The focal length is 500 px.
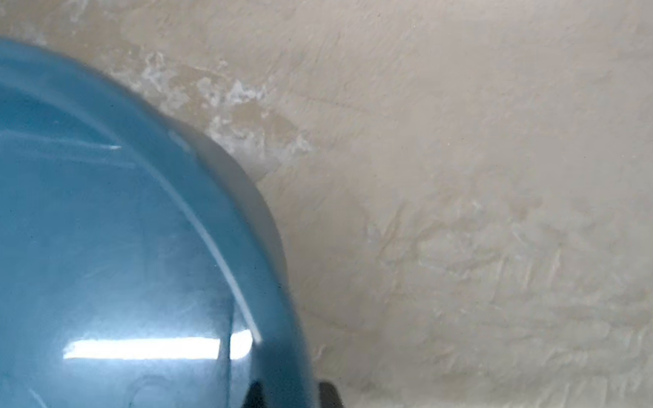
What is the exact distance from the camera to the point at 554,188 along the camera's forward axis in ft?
0.477

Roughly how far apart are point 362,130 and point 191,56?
5.9 cm

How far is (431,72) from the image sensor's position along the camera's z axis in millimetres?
149

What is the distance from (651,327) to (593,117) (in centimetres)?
5.3

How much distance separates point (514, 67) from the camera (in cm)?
14.7

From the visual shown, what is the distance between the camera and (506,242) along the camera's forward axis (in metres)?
0.146

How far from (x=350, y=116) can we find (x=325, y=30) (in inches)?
1.06

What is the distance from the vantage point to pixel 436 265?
14.7cm

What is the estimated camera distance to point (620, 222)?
144 millimetres

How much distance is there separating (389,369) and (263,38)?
3.86 inches

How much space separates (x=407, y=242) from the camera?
0.484 ft

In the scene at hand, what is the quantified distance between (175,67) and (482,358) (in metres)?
0.120

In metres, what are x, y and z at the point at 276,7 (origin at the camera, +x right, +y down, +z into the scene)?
(-0.016, -0.059, 0.153)

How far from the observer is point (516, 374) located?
14.4 centimetres

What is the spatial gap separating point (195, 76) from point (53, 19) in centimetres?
5.5

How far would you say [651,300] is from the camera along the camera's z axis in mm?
143

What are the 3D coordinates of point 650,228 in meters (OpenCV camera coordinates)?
(0.087, 0.005, 0.144)

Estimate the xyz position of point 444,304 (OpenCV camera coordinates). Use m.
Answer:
(0.032, 0.025, 0.146)
